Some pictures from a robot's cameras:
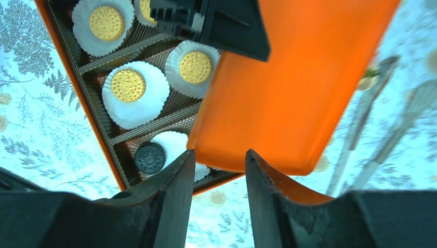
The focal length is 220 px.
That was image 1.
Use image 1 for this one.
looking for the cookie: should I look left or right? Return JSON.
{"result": "left"}
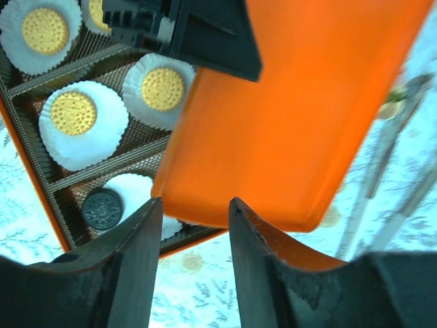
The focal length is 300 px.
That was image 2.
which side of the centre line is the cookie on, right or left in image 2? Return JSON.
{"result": "left"}
